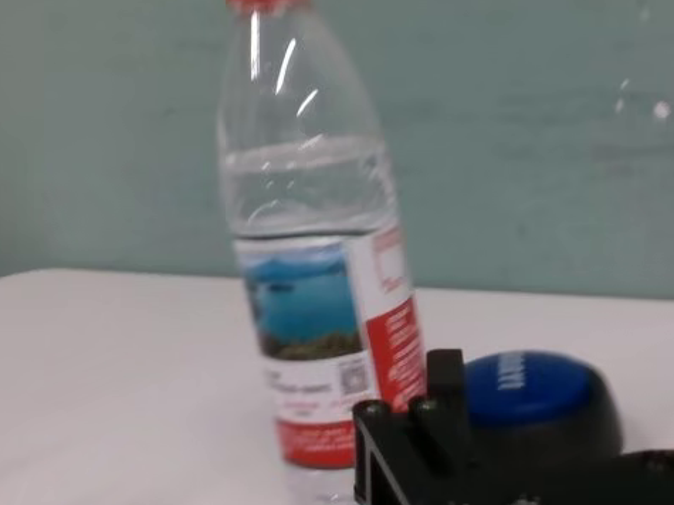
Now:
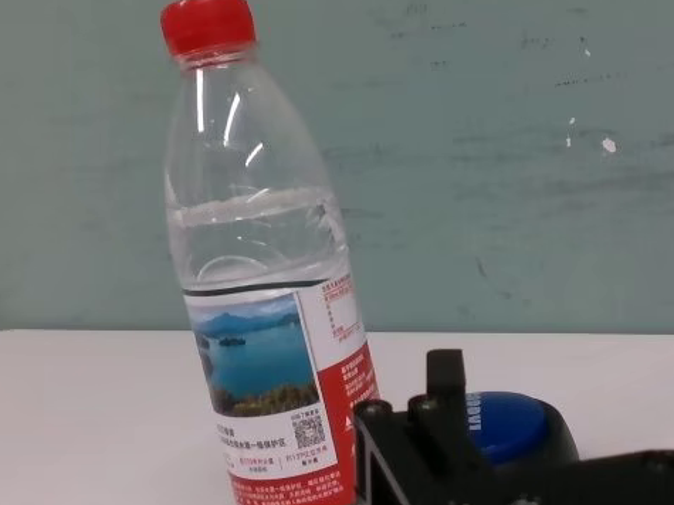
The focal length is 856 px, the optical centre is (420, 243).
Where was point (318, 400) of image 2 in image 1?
[364, 349]
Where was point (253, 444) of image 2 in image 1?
[299, 389]
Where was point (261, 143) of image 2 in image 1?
[314, 92]
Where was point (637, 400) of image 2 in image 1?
out of view
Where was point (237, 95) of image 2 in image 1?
[292, 42]
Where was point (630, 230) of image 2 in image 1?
out of view
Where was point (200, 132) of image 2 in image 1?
[254, 78]
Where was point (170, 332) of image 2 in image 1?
[216, 279]
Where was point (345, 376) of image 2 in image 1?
[391, 327]
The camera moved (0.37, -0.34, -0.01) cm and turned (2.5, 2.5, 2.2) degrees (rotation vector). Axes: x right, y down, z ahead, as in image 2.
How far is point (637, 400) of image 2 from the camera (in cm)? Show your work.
Match in image 1: out of view, so can't triangulate
Estimated depth ≈ 45.4 cm
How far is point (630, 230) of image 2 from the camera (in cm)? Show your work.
Match in image 1: out of view, so can't triangulate
Estimated depth ≈ 54.1 cm
